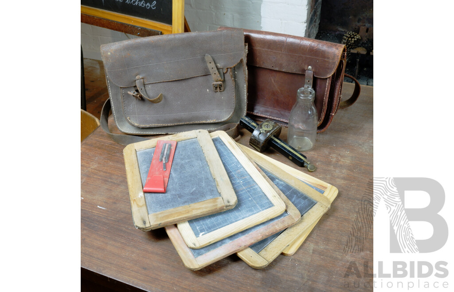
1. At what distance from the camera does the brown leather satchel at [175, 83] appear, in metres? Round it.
Maybe 1.34 m.
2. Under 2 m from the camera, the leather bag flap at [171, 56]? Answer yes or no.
yes
